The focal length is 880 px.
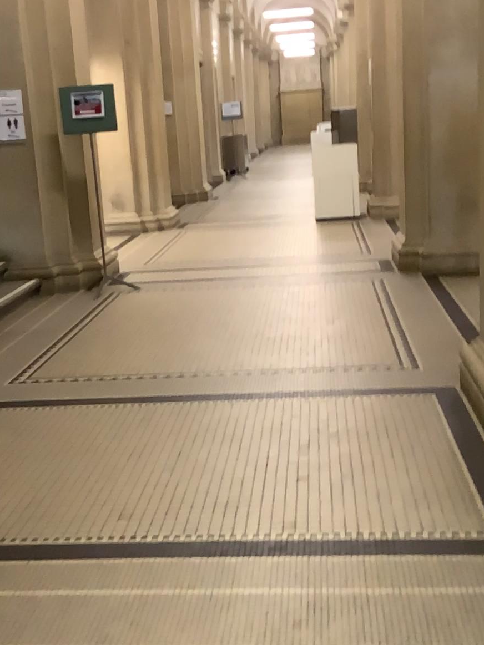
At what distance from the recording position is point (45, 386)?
4951 millimetres

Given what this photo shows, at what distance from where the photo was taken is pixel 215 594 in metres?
2.79

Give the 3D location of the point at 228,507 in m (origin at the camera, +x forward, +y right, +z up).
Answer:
(3.40, -0.05, -0.70)

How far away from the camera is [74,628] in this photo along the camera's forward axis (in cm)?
264

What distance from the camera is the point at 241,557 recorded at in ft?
9.90

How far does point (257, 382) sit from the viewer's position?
488 centimetres

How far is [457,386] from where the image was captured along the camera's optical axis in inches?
180

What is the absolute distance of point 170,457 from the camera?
3.93m

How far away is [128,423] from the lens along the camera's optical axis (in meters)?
4.37

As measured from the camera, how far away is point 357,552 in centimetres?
300
